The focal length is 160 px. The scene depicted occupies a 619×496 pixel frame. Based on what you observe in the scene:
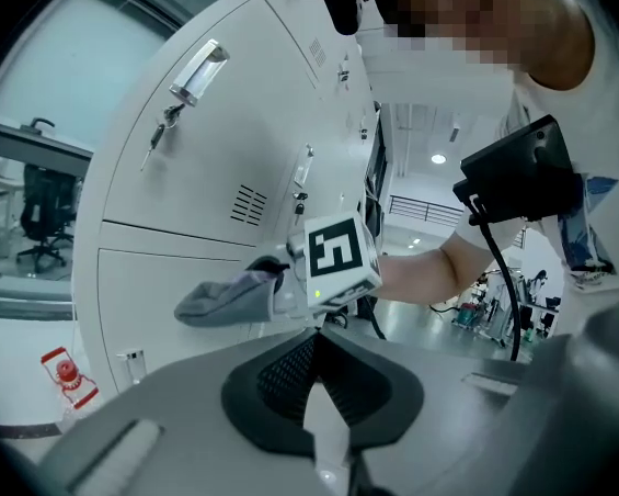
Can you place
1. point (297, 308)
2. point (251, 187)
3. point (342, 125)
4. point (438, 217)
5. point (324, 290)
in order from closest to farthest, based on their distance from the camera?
1. point (324, 290)
2. point (297, 308)
3. point (251, 187)
4. point (342, 125)
5. point (438, 217)

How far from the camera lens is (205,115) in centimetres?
16.3

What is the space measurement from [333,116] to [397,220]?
19.888 feet

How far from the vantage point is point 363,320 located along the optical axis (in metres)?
1.69

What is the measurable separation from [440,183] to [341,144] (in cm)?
646.9

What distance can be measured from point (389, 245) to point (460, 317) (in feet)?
12.84

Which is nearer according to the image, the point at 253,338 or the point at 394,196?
the point at 253,338

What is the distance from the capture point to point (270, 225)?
0.33 meters

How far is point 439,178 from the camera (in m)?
4.70

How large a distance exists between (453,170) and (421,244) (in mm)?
2832

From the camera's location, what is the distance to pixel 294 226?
406 millimetres

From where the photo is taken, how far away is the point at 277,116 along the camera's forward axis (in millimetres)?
262

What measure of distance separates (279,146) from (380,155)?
5166mm

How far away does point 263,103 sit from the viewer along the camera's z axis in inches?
8.92

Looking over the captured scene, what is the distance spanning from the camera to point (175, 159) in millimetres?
156

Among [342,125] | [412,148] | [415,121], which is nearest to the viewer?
[342,125]

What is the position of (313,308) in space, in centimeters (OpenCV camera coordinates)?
(0.4, 5.7, 15.0)

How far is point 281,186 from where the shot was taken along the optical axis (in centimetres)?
32.9

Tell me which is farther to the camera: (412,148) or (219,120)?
(412,148)

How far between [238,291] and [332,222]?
0.426 feet

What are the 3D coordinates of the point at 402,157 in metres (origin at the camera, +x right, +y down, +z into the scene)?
(3.159, -3.137, 4.797)

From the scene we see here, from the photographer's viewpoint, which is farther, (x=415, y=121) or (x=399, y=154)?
(x=399, y=154)

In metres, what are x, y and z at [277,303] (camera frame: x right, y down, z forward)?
(-0.037, 0.064, 0.184)
